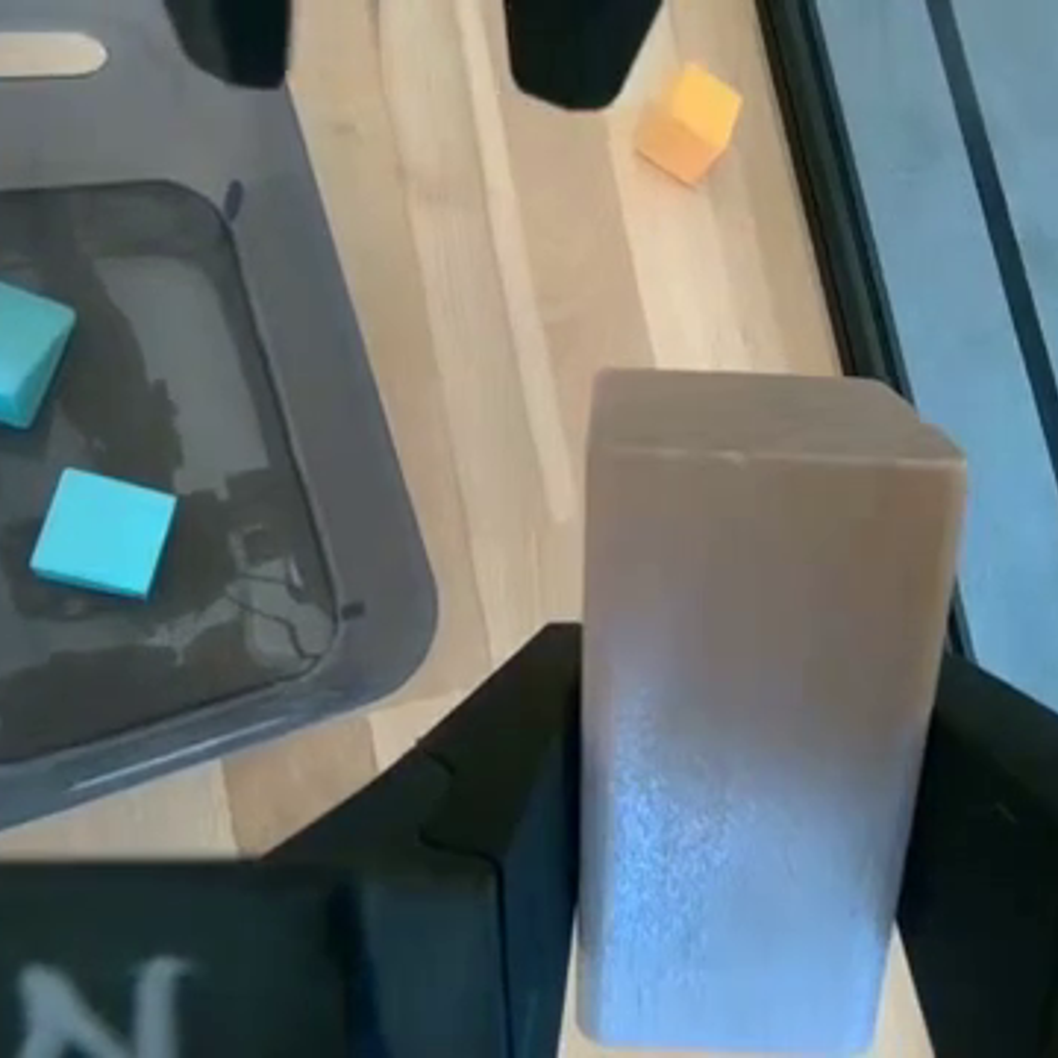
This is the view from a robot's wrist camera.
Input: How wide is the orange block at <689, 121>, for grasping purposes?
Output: 0.033 m
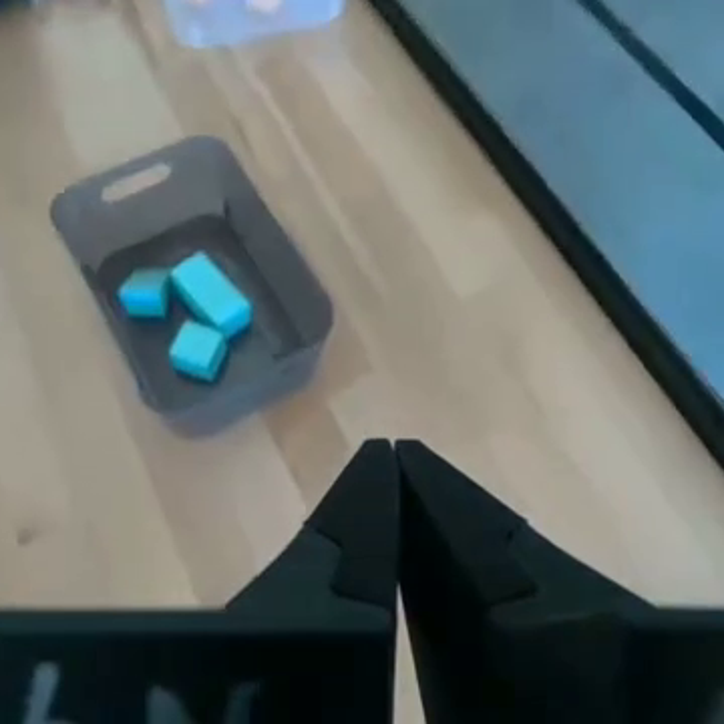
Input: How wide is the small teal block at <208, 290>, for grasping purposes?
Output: 0.037 m
